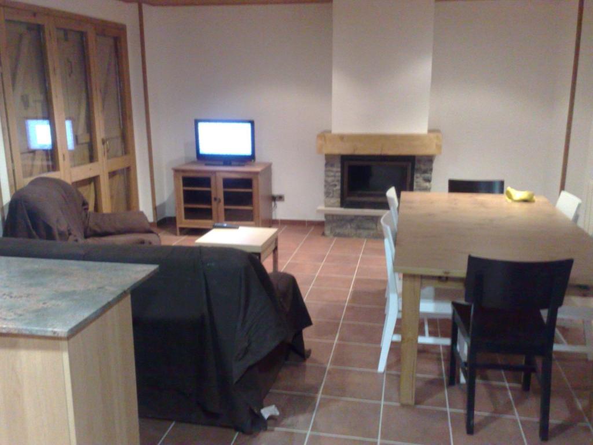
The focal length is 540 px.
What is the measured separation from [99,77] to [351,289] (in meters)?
3.13

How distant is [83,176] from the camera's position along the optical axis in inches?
191

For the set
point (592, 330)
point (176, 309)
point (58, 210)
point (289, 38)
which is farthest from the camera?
point (289, 38)

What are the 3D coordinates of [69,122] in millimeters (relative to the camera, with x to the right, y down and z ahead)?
(-1962, -862, 4691)

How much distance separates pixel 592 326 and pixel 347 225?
3115mm

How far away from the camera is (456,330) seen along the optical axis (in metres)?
2.80

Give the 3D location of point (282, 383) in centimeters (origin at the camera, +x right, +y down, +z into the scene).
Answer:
(-8, 86, 290)

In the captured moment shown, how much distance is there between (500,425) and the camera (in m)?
2.54

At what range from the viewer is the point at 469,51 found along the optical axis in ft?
18.1

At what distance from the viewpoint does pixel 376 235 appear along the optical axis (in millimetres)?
5777

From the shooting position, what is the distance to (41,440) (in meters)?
1.55

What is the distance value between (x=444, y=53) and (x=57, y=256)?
14.7ft

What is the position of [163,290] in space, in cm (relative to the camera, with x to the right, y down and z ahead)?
(-59, 30, 239)

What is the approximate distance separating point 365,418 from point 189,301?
1017 mm

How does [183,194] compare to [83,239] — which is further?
[183,194]

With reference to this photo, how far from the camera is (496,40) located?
5457mm

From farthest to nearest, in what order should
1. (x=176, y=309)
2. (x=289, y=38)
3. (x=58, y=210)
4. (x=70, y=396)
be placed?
1. (x=289, y=38)
2. (x=58, y=210)
3. (x=176, y=309)
4. (x=70, y=396)

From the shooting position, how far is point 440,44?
18.2ft

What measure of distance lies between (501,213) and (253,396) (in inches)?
78.8

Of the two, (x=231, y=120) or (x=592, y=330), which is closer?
(x=592, y=330)

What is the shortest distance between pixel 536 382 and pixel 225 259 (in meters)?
1.82

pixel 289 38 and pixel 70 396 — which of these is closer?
pixel 70 396

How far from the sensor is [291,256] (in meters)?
5.15
